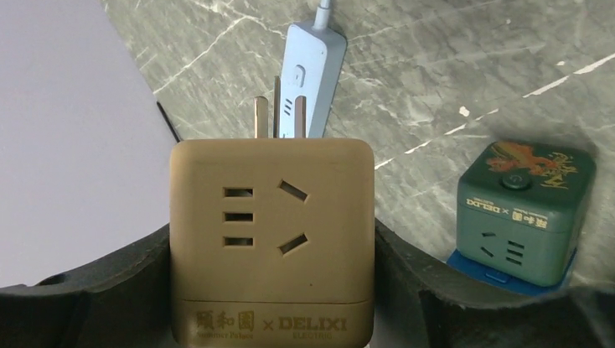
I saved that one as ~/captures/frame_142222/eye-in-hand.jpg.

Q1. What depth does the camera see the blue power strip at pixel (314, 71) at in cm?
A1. 29.0 cm

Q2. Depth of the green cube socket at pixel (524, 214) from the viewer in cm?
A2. 18.5 cm

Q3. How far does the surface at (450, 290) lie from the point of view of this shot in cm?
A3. 7.3 cm

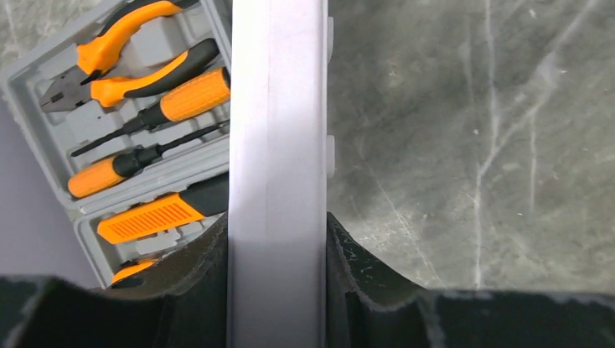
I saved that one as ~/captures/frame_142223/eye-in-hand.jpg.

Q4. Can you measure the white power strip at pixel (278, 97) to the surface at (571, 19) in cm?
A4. 17.6 cm

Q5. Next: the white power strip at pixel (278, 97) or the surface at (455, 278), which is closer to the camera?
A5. the white power strip at pixel (278, 97)

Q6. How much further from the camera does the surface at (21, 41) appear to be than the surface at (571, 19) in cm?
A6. 10.3 cm

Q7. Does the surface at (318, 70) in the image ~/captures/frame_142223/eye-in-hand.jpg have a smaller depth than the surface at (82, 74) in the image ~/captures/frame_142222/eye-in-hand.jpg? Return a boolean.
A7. true

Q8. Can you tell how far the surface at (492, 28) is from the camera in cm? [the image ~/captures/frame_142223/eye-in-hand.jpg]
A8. 20.0 cm

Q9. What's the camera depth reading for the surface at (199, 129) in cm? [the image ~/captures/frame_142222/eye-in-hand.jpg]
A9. 54.3 cm

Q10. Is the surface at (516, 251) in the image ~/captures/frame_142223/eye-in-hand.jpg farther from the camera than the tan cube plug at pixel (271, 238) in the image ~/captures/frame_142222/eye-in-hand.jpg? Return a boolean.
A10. true

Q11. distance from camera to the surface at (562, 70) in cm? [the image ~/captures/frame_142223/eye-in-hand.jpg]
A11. 19.7 cm

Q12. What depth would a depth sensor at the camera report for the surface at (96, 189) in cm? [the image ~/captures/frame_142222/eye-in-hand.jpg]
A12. 51.9 cm

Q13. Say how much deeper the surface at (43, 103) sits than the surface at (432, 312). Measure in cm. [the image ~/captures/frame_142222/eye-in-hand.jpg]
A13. 44.4 cm

